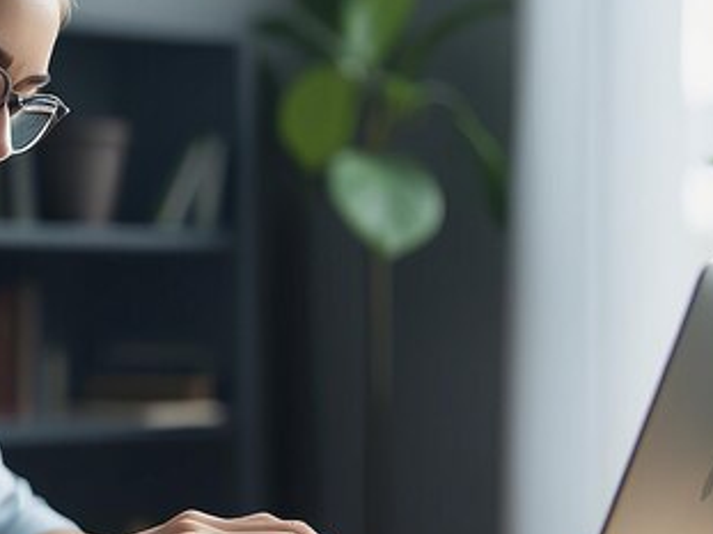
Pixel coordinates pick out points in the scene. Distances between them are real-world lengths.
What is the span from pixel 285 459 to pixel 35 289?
2.56 feet

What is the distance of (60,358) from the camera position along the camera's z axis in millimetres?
3259

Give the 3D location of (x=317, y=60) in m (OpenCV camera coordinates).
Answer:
(-0.08, -0.41, 3.66)

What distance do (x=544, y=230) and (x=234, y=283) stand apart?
0.57 metres

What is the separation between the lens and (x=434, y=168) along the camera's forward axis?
3.71 m

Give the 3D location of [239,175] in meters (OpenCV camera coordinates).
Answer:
(-0.22, -0.17, 3.41)

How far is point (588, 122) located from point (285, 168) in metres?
0.73

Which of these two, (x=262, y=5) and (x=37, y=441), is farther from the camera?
(x=262, y=5)

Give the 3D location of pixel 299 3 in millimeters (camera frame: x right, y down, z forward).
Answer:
(-116, -531, 3728)

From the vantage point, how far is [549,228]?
3341 millimetres

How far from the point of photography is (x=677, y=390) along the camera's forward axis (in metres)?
1.06

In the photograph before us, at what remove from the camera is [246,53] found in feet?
11.3

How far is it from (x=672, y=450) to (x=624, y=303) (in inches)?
85.7

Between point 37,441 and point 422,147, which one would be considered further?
point 422,147

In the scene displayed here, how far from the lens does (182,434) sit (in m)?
3.35

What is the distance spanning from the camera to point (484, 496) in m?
3.61

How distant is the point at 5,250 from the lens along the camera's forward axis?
340 centimetres

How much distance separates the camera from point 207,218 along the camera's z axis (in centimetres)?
343

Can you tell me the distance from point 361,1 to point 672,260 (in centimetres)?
76

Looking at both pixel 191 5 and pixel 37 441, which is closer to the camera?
pixel 37 441

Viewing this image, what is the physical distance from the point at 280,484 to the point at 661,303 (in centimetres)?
94
